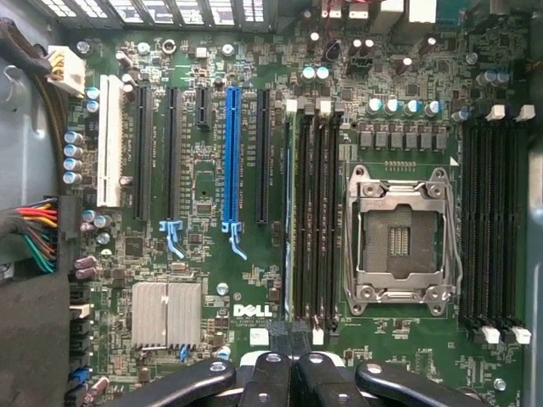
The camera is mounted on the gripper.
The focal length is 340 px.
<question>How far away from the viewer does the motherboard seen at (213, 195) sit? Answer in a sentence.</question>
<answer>It's about 23.2 cm away.</answer>
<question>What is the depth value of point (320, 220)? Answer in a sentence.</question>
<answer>It's roughly 23.0 cm from the lens.</answer>
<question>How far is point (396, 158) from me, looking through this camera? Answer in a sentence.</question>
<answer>Its depth is about 23.4 cm.</answer>
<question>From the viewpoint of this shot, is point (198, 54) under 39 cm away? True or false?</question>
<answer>true</answer>
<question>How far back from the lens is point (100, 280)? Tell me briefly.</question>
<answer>Approximately 23.1 cm.</answer>
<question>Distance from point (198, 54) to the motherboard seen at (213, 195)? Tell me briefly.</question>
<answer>Just about 9.8 cm.</answer>
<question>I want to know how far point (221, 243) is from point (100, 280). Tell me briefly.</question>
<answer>Best guess: 8.8 cm.</answer>
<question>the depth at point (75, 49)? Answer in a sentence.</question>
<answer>Its depth is about 23.2 cm.</answer>
